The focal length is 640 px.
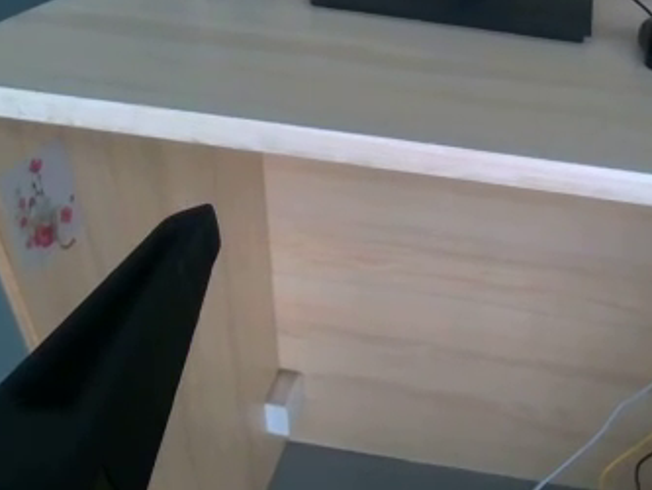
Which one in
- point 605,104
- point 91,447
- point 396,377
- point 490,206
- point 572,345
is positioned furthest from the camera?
point 396,377

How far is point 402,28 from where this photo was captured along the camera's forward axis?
0.459 metres

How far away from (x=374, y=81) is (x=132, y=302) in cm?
31.3

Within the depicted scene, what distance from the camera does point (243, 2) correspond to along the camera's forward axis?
50.0 cm

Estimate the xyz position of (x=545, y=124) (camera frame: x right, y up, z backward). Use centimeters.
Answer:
(12.3, 6.8, -34.4)

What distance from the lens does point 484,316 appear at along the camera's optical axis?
3.088 ft

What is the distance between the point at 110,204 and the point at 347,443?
789 mm

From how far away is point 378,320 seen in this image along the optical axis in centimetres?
99.9

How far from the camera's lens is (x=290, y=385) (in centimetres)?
109.3

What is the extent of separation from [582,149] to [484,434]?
2.878 feet

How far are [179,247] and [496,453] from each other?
112.5 centimetres

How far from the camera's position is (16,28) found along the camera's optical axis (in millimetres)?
463

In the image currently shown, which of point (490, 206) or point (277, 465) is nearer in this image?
point (490, 206)

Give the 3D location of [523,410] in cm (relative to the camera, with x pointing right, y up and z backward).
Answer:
(33.5, -28.1, -103.7)

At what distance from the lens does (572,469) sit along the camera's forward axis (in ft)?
3.563

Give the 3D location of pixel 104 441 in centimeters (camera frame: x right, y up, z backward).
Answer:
(-2.8, -2.5, -8.6)

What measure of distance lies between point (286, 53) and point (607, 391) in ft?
2.639

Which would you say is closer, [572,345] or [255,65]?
[255,65]

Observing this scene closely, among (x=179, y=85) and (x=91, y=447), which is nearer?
(x=91, y=447)

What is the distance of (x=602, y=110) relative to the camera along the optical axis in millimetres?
360

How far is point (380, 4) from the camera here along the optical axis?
0.483 meters

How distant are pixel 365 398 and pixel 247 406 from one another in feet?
0.723

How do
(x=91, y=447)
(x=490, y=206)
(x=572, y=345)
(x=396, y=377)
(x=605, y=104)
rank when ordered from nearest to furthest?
(x=91, y=447) < (x=605, y=104) < (x=490, y=206) < (x=572, y=345) < (x=396, y=377)
